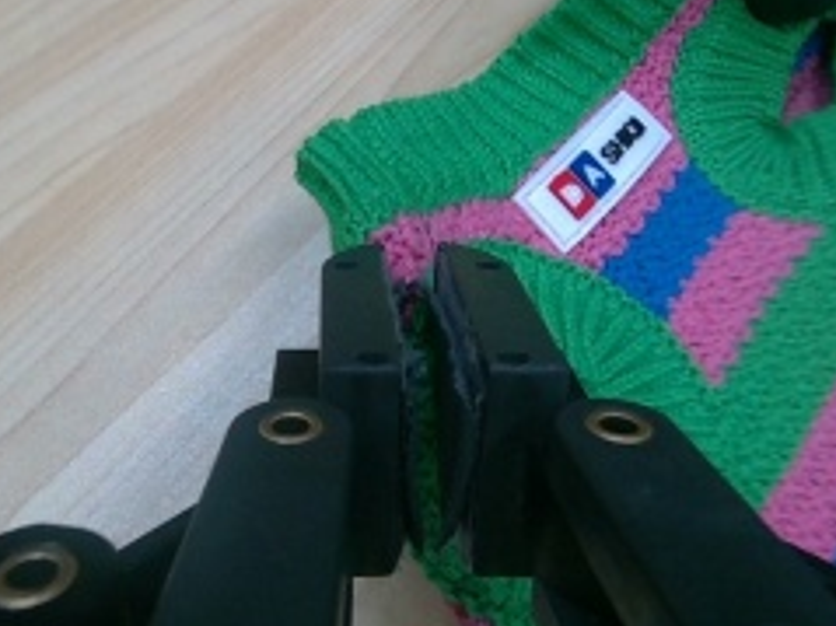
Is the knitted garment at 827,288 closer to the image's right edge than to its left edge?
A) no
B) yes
B
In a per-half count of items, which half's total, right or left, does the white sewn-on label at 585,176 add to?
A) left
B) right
B
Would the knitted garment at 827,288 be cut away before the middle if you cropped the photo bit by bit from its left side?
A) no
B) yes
A
